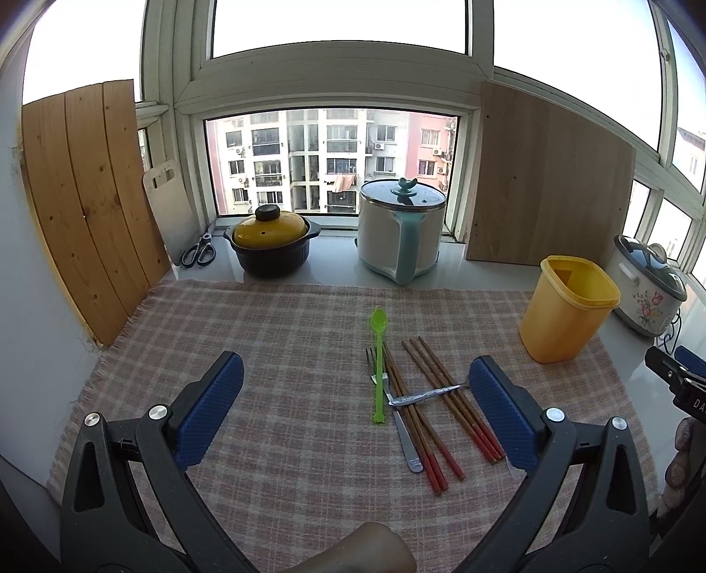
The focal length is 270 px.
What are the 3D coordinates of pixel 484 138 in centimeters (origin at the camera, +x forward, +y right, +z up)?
(45.6, 26.8, 28.8)

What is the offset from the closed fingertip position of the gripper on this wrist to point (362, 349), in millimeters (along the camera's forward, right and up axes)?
(245, 13, -65)

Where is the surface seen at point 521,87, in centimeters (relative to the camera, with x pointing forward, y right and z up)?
(43.5, 40.0, 45.8)

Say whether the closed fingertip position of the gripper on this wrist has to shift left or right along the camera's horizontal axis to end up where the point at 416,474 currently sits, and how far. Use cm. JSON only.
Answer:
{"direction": "right", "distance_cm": 6.7}

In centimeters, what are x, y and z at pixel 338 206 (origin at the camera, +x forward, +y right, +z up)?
(68.2, -3.9, 18.6)

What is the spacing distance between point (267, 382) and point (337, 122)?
554 mm

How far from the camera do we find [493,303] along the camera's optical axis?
45.7cm

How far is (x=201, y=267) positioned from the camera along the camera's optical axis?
53.5 centimetres

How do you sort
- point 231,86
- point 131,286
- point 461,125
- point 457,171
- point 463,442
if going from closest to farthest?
point 463,442, point 131,286, point 231,86, point 461,125, point 457,171

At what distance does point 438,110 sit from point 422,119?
0.167ft

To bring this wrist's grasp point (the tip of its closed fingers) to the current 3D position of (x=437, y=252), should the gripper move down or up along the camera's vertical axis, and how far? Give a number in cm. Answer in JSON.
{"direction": "up", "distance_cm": 8.8}

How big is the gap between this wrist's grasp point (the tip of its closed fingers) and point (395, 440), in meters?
0.205

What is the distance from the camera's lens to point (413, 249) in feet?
1.381

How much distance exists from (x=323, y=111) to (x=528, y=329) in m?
0.608

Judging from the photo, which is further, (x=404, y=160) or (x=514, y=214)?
(x=404, y=160)

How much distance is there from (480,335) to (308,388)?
0.275m

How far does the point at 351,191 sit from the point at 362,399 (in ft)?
1.660

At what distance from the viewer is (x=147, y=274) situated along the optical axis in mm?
444

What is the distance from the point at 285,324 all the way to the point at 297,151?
0.427 metres

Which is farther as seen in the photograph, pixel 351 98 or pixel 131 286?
pixel 351 98

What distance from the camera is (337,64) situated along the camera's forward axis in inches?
16.69

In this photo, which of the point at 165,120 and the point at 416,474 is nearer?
the point at 416,474

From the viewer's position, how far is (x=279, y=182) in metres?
0.647

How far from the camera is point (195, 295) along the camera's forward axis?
17.94 inches

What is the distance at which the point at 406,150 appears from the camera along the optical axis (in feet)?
1.946

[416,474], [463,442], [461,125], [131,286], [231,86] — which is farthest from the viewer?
[461,125]

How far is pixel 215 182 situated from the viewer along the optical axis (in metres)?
0.635
